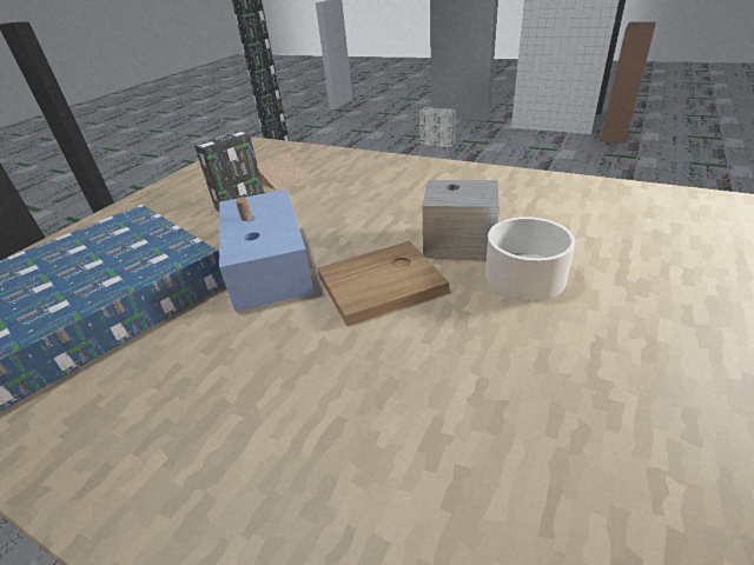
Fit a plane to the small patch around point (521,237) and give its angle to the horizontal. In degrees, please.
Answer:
90 deg
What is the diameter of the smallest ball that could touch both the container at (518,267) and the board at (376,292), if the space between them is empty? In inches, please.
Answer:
2.0 in
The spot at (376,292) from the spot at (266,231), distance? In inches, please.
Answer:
6.3 in
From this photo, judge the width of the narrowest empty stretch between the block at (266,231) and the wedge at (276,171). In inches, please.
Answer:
6.0 in
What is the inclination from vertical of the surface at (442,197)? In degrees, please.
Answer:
89 deg
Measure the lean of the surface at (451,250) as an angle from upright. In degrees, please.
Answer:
0 deg
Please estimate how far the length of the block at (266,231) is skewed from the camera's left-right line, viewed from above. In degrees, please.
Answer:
74 deg
